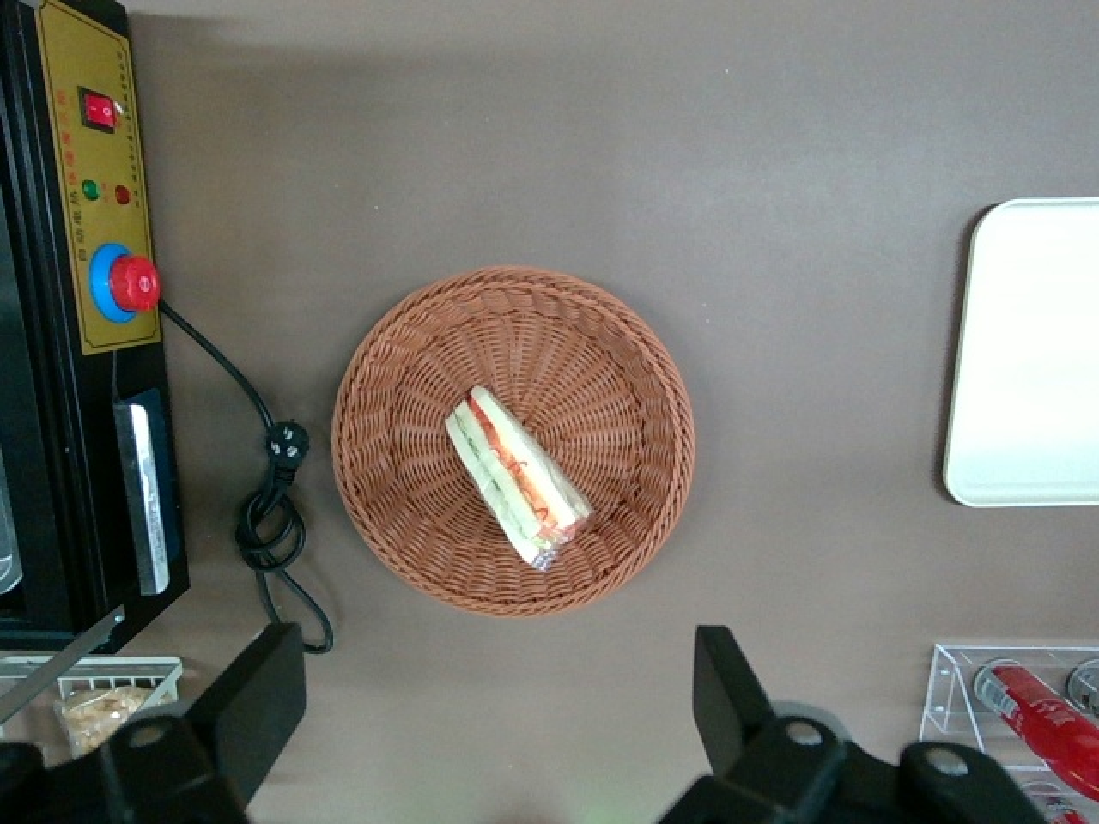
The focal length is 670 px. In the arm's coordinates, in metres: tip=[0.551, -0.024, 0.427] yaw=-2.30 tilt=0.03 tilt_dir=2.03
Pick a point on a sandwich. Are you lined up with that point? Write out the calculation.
Sandwich: at (516, 478)
Spot straight below the gripper: (543, 387)
Error right in the image ~ -0.020 m
Error up in the image ~ -0.058 m
Image right, in the arm's axes = (cos(yaw), sin(yaw)) = (cos(-2.30), sin(-2.30)) = (-0.666, -0.746)
Image up, in the arm's axes = (-sin(yaw), cos(yaw)) = (0.746, -0.666)
Move = error right * image right + error up * image up = -0.020 * (-0.666, -0.746) + (-0.058) * (0.746, -0.666) = (-0.030, 0.054) m
Goal = tip + move = (0.551, -0.024) + (-0.030, 0.054) = (0.521, 0.030) m
Distance to move = sqrt((-0.030)**2 + 0.054**2) = 0.062 m
Lined up (within 0.02 m)? 0.062 >= 0.02, so no
